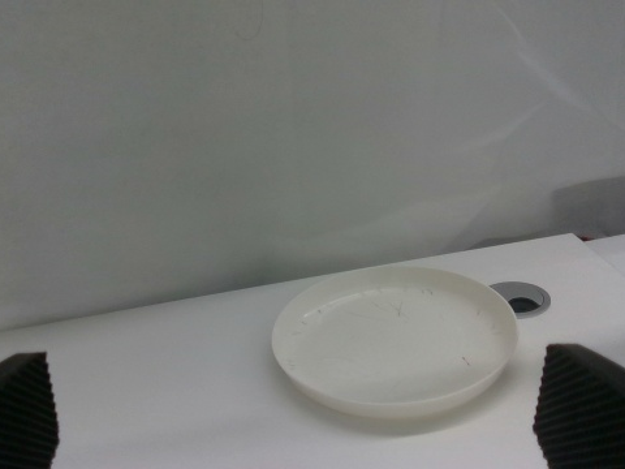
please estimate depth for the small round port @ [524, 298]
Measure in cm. Around 49.9 cm.
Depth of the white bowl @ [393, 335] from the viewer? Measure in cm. About 46.6 cm from the camera.
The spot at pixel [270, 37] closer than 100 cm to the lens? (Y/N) Y
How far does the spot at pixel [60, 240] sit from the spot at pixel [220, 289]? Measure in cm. About 16.4 cm apart.
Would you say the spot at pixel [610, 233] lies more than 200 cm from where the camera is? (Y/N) N
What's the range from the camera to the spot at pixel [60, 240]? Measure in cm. Somewhere near 54.6 cm.
